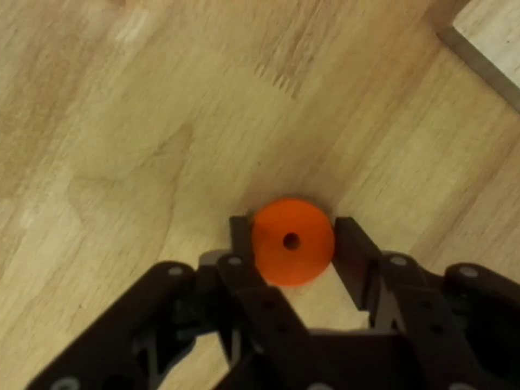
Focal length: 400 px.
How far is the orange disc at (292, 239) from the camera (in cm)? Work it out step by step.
Physical span ≈ 3.6 cm
Opposite edges: (288, 197), (297, 286)
Span in pixels = √((297 - 288)² + (286 - 197)²) = 89 px
Depth = focal length · physical span / span in pixels = 400 · 3.6 / 89 = 16.2 cm
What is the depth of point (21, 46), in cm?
17.8
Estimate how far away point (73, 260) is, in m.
0.18
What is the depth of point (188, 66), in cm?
17.5
